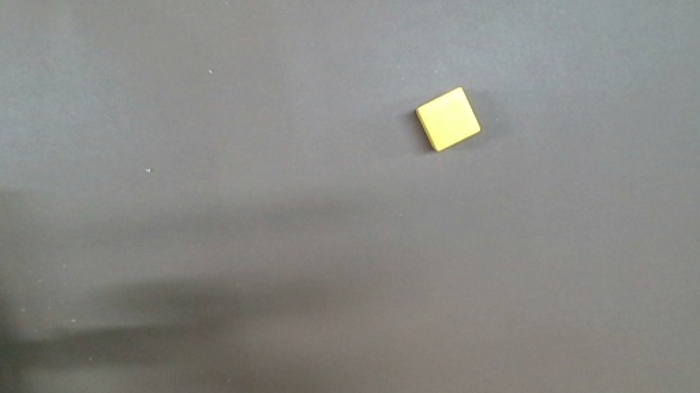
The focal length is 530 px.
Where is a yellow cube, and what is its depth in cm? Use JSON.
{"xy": [449, 120], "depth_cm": 55.0}
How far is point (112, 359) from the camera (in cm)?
66.0
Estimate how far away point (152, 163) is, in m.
0.611
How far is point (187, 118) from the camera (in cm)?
59.9
